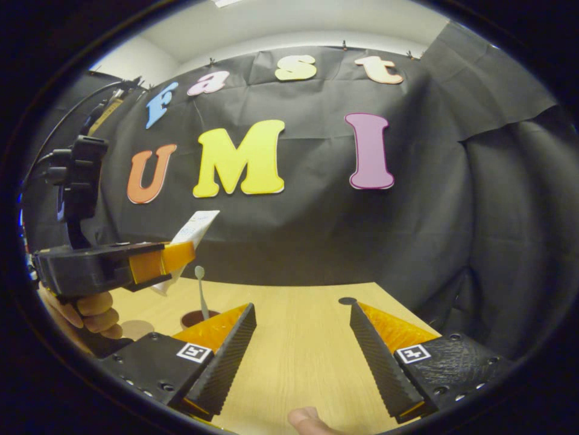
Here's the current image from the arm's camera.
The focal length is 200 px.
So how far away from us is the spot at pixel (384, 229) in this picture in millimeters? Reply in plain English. Looking through the camera, the spot at pixel (384, 229) is about 573 millimetres away.
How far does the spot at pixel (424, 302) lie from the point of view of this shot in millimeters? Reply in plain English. Along the camera's viewing axis, the spot at pixel (424, 302) is 512 millimetres out.
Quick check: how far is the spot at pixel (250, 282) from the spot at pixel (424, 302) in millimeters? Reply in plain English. A straight line from the spot at pixel (250, 282) to the spot at pixel (424, 302) would be 642 millimetres long.
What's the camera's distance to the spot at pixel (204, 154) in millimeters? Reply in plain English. Along the camera's viewing axis, the spot at pixel (204, 154) is 674 millimetres out.
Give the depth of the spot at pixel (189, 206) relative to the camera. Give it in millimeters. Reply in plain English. The camera is separated from the spot at pixel (189, 206) by 656 millimetres.
